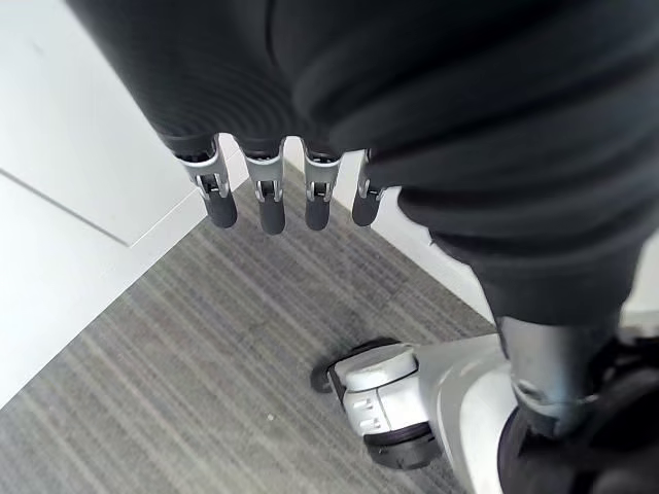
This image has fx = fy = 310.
Now find how far pixel column 90, row 114 is from the grey floor at pixel column 206, row 349.
409 mm.
Can you tell me which is farther away, pixel column 584, row 319 or the grey floor at pixel column 206, row 349?
The grey floor at pixel column 206, row 349.
How far into the scene is pixel column 31, row 101, counting from the camera?
308 mm.
So how far is pixel column 361, row 416 from pixel column 115, row 22?
321 mm.
does the camera sit more than 800 mm from pixel column 90, row 114
Nope.
Find the depth of pixel column 269, row 341.
593 mm.
I need the actual distance from pixel column 31, row 101 to pixel column 269, row 341, not the on-screen one.
461 mm.
Pixel column 233, row 60 and pixel column 584, row 319: distance?
121 mm.
